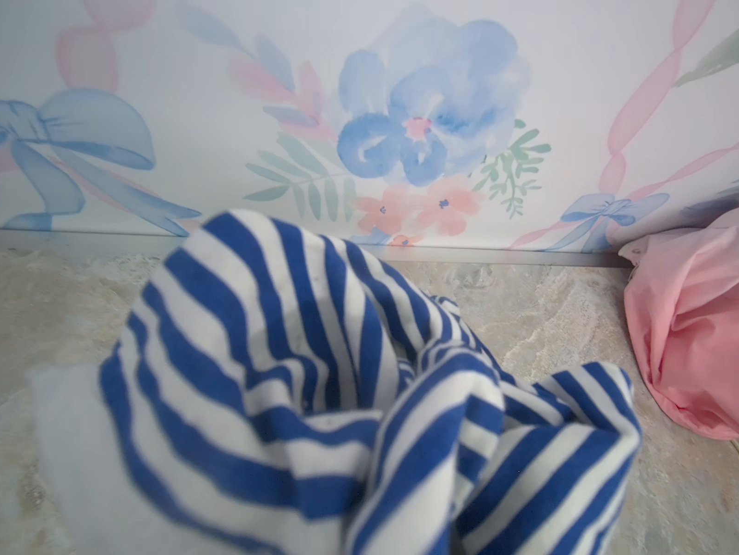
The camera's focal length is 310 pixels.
Question: i need the depth for point x=321, y=173
[cm]
Answer: 28.0

Question: Give an estimate of the distance between point x=388, y=157 and point x=663, y=173. [cm]
Answer: 32.5

Question: What is the distance between the camera and point x=388, y=157 in cm?
Answer: 27.4

